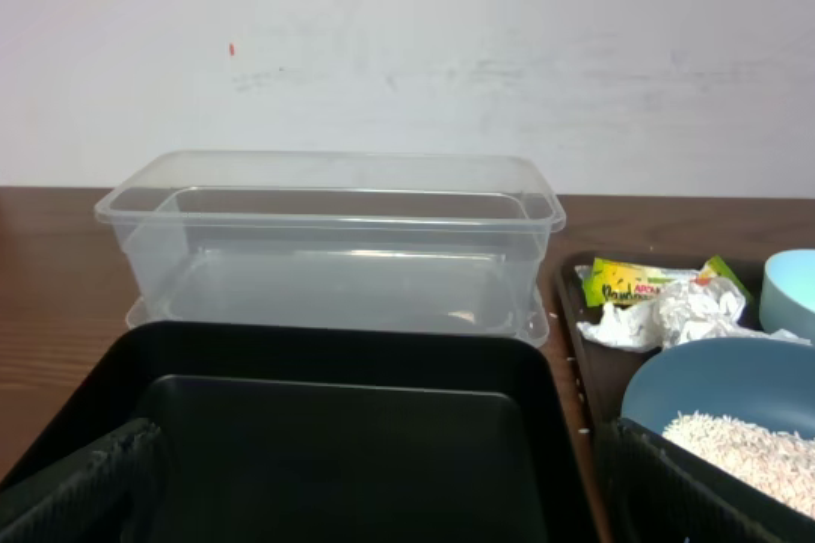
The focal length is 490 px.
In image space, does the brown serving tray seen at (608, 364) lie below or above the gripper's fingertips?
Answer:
Above.
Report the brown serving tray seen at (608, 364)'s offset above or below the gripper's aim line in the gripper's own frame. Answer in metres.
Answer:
Down 0.140 m.
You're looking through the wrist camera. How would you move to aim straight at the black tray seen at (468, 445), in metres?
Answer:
Right 0.053 m; down 0.147 m.
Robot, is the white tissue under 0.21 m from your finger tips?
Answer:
No.
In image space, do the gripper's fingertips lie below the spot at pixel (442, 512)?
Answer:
No.
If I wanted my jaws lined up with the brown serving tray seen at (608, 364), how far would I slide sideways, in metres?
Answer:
Right 0.164 m.
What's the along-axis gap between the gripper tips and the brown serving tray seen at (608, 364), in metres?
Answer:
0.214 m.
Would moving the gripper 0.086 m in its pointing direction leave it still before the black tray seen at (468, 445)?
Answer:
Yes.
